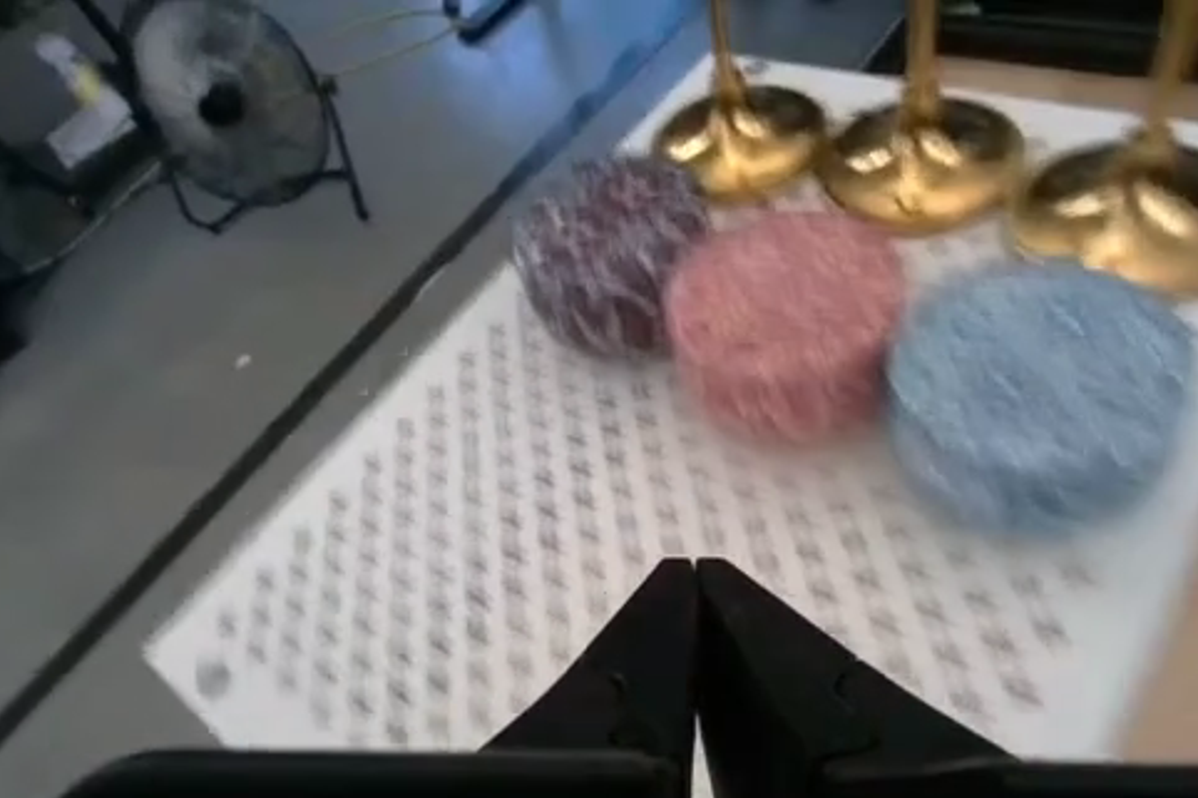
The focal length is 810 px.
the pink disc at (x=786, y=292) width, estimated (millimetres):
55
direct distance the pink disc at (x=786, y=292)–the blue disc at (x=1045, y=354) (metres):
0.061
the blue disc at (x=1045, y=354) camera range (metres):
0.176
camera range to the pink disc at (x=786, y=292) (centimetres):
20.4
